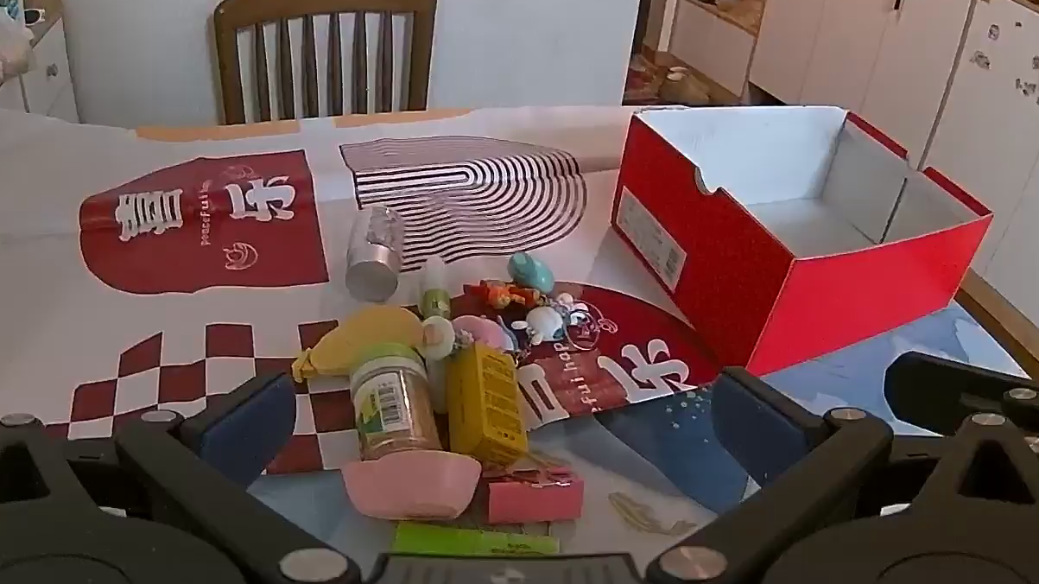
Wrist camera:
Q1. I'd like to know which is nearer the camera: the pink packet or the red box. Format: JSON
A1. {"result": "pink packet"}

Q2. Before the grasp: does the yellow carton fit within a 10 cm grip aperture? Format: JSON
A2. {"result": true}

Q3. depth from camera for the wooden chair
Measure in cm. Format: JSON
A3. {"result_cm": 129.1}

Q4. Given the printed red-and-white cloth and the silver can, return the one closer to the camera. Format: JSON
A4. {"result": "silver can"}

